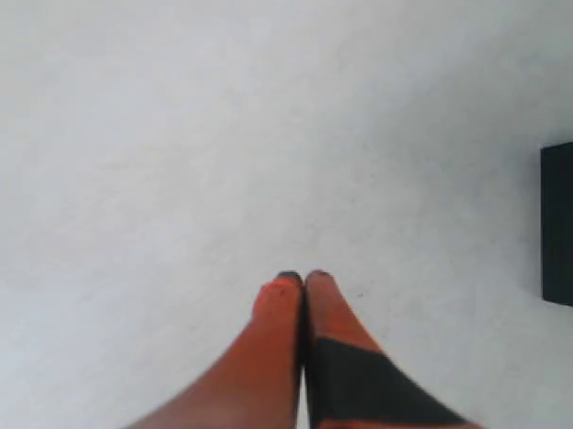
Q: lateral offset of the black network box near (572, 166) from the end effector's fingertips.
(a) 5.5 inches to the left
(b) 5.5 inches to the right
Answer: (b) 5.5 inches to the right
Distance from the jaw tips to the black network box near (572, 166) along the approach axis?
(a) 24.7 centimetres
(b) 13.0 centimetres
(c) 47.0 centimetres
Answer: (b) 13.0 centimetres
